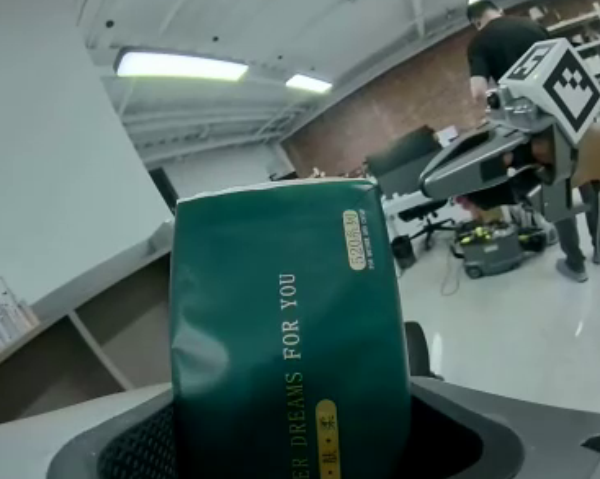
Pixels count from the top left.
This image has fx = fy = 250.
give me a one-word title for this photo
workshop
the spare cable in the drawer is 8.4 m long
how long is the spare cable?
8.4 m
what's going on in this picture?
a gripper camera looks at a dark green pack with lettering on it, in a workshop-like room where a person in dark clothes stands in the background.
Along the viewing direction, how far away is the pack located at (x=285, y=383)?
About 0.08 meters
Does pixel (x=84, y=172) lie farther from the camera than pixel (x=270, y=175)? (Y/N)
N
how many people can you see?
just one
